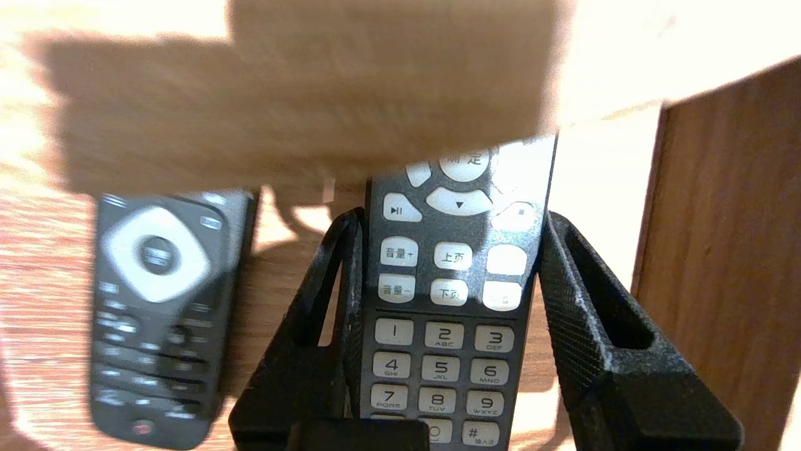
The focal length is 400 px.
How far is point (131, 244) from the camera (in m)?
0.131
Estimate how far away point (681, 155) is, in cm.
12.9
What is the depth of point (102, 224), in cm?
13.0
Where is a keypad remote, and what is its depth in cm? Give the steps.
Location: (173, 238)
Opposite edges: (92, 313), (227, 320)
Span in the image = √((227 - 92)² + (320 - 313)²) = 135 px
Real span ≈ 4.7 cm
Distance = focal length × real span / span in the image = 400 × 4.7 / 135 = 13.9 cm
